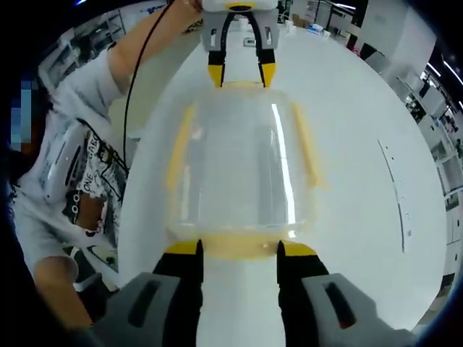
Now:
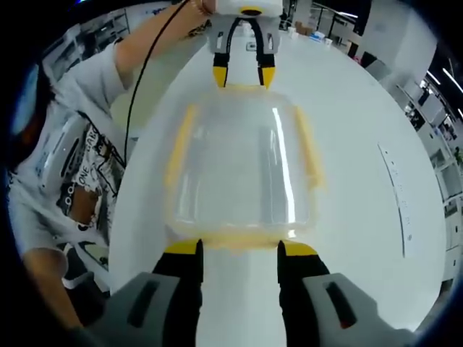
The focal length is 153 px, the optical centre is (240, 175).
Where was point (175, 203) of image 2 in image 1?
[176, 206]
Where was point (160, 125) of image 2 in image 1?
[158, 127]
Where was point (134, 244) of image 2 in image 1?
[138, 247]
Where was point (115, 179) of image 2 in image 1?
[119, 184]
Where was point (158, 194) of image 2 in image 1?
[160, 197]
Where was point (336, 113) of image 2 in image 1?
[336, 109]
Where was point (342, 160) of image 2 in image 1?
[342, 158]
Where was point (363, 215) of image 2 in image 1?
[362, 214]
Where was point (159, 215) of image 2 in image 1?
[161, 218]
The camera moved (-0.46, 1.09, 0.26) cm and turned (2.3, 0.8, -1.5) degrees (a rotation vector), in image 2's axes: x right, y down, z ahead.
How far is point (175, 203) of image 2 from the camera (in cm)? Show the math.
Match in image 1: (176, 206)
Lens distortion: too large to triangulate
Depth by eye ≈ 19.6 cm
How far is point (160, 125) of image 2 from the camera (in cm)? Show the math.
Match in image 1: (158, 127)
Lens distortion: too large to triangulate
Depth by eye ≈ 26.3 cm
